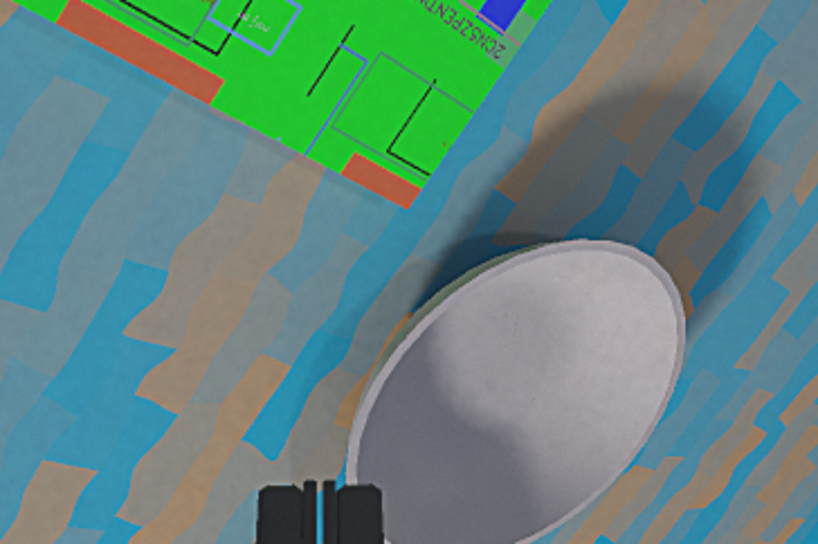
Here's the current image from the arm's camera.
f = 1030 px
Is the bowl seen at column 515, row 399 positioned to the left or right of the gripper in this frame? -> My answer: right.
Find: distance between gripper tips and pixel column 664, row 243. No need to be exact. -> It's 9 in.
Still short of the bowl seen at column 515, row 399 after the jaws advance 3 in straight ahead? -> yes
